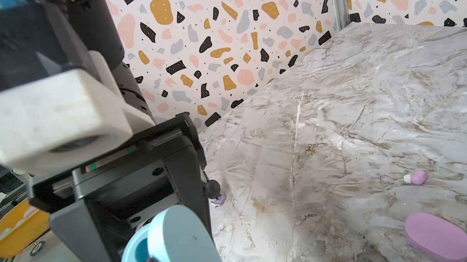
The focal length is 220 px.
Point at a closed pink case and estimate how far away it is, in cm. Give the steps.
Pixel: (438, 238)
Opposite edges: (429, 252), (447, 221)
Apparent size = sqrt((447 - 429)^2 + (252 - 221)^2) = 36 px
Real size: about 4.1 cm
Depth = focal length * real size / apparent size = 220 * 4.1 / 36 = 25.1 cm
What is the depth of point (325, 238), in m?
0.31
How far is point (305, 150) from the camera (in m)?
0.45
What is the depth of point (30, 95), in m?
0.07
